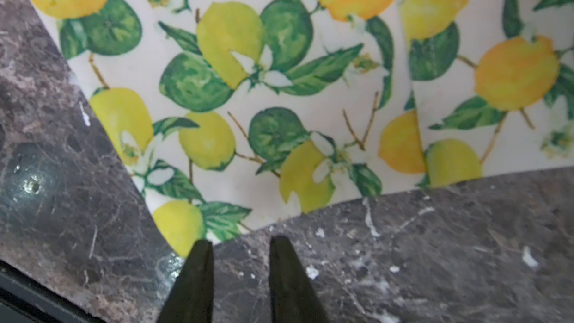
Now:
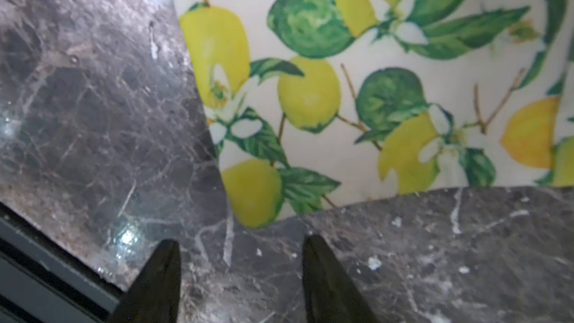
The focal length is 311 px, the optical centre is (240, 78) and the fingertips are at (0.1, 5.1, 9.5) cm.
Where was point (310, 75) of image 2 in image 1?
[204, 125]
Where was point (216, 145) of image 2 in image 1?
[141, 193]
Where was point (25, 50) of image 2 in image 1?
out of view
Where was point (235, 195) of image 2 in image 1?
[165, 232]
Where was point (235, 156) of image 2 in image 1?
[158, 200]
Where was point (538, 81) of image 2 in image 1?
[393, 100]
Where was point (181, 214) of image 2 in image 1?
[139, 249]
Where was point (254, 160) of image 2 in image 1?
[174, 201]
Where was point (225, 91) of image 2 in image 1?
[135, 151]
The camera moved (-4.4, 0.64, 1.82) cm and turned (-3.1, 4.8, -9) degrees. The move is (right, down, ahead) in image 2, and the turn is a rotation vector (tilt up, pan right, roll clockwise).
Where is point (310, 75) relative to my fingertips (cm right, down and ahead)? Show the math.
Match in image 1: (204, 125)
Lens distortion: small
With the camera's turn undone = (204, 125) rotated by (3.1, -4.8, 9) degrees = (172, 100)
Disparity in x = 172 − 310 = -138 px
Pixels from centre = 172 − 240 = -68 px
Depth = (focal length × move right − pixels from centre × move ahead) ÷ disparity = (311 × (-4.4) − (-68) × 1.82) ÷ (-138) = (-1368.4 − (-123.76)) ÷ (-138) = -1244.64 ÷ (-138) = 9.0 cm
Right of the camera = (x − centre x) × depth ÷ focal length = (310 − 240) × 9.0 ÷ 311 = 2.0 cm
Down from the camera = (y − centre y) × depth ÷ focal length = (75 − 78) × 9.0 ÷ 311 = -0.1 cm
Offset = (right, down, depth) − fingertips = (2.0, -0.1, 9.0) − (0.1, 5.1, 9.5) = (1.9, -5.2, -0.5) cm
Between the fingers? no
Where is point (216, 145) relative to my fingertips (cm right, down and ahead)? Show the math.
Match in image 1: (141, 193)
Lens distortion: small
With the camera's turn undone = (141, 193) rotated by (3.1, -4.8, 9) degrees = (98, 159)
Disparity in x = 98 − 216 = -118 px
Pixels from centre = 98 − 240 = -142 px
Depth = (focal length × move right − pixels from centre × move ahead) ÷ disparity = (311 × (-4.4) − (-142) × 1.82) ÷ (-118) = (-1368.4 − (-258.44)) ÷ (-118) = -1109.96 ÷ (-118) = 9.4 cm
Right of the camera = (x − centre x) × depth ÷ focal length = (216 − 240) × 9.4 ÷ 311 = -0.7 cm
Down from the camera = (y − centre y) × depth ÷ focal length = (145 − 78) × 9.4 ÷ 311 = 2.0 cm
Offset = (right, down, depth) − fingertips = (-0.7, 2.0, 9.4) − (0.1, 5.1, 9.5) = (-0.8, -3.1, -0.1) cm
Between the fingers? no
